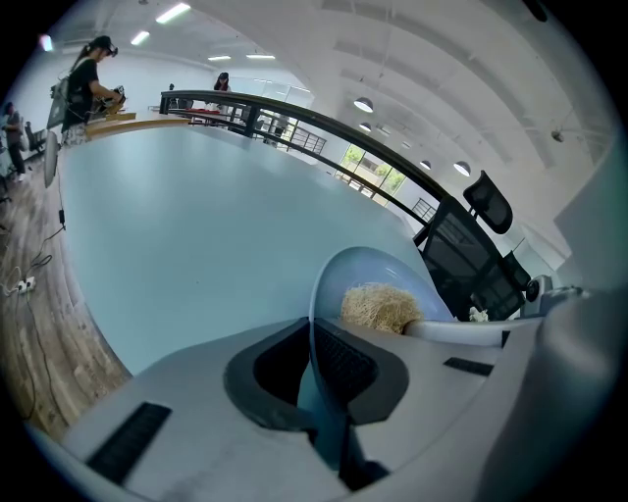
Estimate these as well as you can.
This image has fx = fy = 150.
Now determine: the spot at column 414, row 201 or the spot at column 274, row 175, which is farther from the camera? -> The spot at column 414, row 201
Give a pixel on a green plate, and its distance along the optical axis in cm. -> Not in view
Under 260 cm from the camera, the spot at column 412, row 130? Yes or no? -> No
